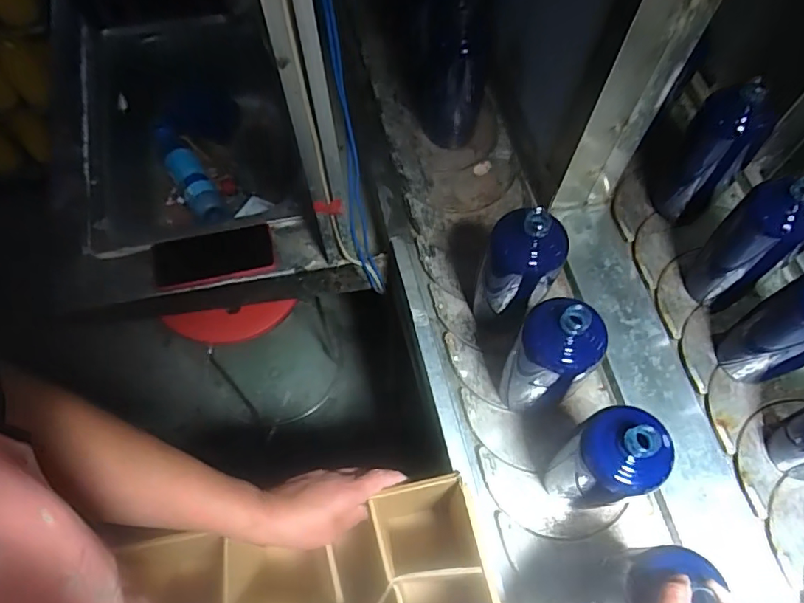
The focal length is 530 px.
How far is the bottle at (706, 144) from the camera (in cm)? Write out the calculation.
Endpoints: (760, 81), (667, 220)
True span: about 21.4 cm
Span in the image = sqrt((760 - 667)^2 + (220 - 81)^2) = 167 px
Distance from the camera = focal length * true span / span in the image = 530 * 21.4 / 167 = 67.9 cm
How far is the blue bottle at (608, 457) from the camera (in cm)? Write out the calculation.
Endpoints: (549, 463), (674, 462)
True span: about 12.5 cm
Span in the image = sqrt((674 - 549)^2 + (463 - 462)^2) = 125 px
Distance from the camera = focal length * true span / span in the image = 530 * 12.5 / 125 = 53.0 cm
